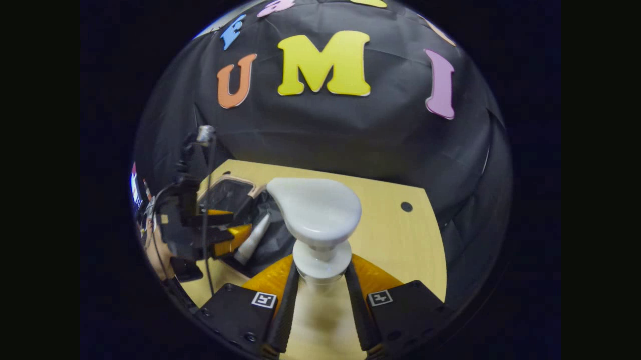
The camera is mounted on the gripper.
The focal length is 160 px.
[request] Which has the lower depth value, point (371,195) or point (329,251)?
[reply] point (329,251)
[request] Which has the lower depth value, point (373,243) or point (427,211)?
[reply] point (373,243)
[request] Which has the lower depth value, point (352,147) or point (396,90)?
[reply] point (396,90)
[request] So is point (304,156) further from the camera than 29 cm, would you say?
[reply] yes
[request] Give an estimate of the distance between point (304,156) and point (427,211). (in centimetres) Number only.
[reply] 56.3
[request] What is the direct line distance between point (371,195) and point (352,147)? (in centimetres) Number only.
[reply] 23.5
